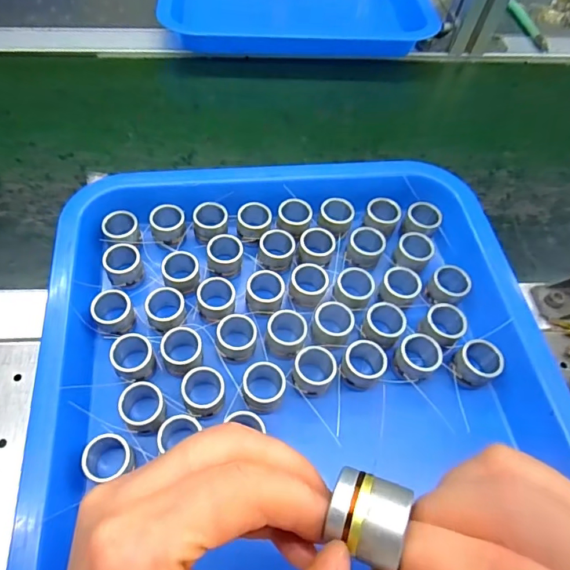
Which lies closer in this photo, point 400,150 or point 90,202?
point 90,202

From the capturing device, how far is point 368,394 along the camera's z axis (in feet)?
0.96

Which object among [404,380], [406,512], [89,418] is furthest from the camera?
[404,380]

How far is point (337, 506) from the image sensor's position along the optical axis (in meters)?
0.15

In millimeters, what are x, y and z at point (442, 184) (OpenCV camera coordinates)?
(115, -75, 354)

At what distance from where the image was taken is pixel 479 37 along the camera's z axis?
0.52m

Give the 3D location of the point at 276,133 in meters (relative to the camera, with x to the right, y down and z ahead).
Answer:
(-0.009, -0.145, 0.438)

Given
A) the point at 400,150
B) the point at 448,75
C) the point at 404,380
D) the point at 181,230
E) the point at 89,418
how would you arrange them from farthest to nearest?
the point at 448,75, the point at 400,150, the point at 181,230, the point at 404,380, the point at 89,418

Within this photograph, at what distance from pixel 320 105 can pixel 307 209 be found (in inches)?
6.91

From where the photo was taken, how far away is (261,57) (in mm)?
507

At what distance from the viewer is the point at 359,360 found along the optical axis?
308 mm

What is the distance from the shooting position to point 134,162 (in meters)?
0.40

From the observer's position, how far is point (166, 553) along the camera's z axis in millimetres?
118

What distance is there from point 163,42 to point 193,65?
40 millimetres

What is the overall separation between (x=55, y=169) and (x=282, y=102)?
227mm

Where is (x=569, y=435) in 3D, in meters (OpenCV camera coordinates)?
(0.153, 0.082, 0.269)

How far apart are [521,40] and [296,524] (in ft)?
2.03

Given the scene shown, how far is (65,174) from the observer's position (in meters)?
0.38

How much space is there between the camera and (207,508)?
12.7 cm

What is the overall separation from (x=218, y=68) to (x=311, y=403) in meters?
0.38

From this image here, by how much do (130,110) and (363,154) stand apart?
8.91 inches

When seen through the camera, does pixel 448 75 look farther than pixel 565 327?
Yes

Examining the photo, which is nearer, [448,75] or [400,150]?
[400,150]
